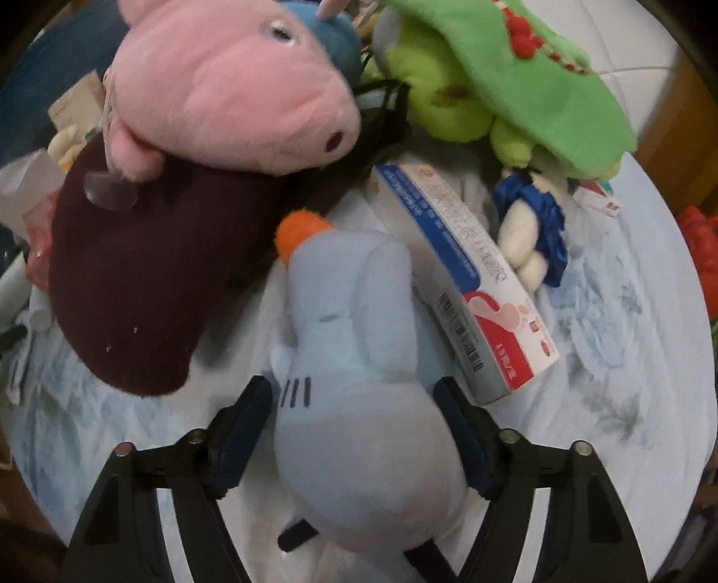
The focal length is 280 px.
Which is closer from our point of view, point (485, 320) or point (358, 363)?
point (358, 363)

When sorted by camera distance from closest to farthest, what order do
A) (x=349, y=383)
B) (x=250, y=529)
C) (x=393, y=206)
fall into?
(x=349, y=383) < (x=250, y=529) < (x=393, y=206)

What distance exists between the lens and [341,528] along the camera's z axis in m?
0.054

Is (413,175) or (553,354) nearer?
(553,354)

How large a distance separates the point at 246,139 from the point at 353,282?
55 mm

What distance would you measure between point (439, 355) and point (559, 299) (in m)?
0.092

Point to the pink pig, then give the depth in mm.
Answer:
(234, 85), 53 mm

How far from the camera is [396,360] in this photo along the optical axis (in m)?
0.073

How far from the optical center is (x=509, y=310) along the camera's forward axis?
0.105 m

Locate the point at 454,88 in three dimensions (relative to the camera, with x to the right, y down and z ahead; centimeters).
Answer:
(5.0, -10.9, 9.9)

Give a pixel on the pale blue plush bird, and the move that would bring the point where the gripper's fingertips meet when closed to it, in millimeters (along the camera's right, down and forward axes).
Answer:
[354, 381], offset (-1, -17, -59)

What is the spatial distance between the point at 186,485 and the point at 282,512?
62 mm

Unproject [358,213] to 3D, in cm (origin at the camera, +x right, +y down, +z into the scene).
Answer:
(0.3, -5.4, 15.4)

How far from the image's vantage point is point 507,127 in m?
0.107

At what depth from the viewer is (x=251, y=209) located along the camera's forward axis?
0.098 metres

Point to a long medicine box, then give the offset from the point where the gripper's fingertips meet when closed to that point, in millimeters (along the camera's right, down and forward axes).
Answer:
(466, 287), offset (47, -45, -19)

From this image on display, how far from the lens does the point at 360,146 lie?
0.446ft

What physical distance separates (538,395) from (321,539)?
0.126 metres

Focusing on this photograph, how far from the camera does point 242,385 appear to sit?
0.120 m

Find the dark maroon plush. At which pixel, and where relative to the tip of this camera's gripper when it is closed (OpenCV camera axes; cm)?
(147, 278), offset (-7.0, -4.6, -5.6)

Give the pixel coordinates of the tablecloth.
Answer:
[628,359]

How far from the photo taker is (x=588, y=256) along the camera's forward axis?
0.150m
